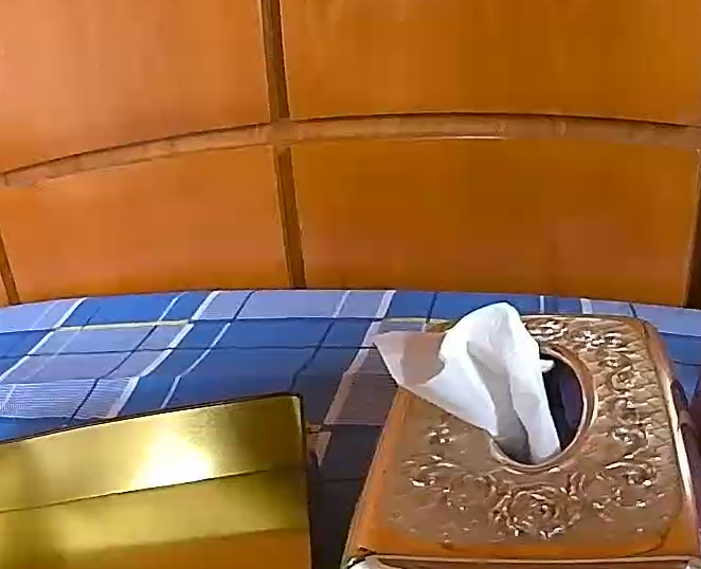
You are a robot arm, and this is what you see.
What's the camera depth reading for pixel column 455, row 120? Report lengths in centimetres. 55.5 centimeters
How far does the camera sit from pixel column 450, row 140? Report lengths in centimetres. 56.1 centimeters
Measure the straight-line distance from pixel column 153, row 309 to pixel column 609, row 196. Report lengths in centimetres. 44.2 centimeters
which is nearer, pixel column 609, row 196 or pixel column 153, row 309 Pixel column 609, row 196
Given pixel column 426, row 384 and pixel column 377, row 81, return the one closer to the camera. Pixel column 426, row 384
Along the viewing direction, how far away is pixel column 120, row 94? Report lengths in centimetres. 61.6 centimeters
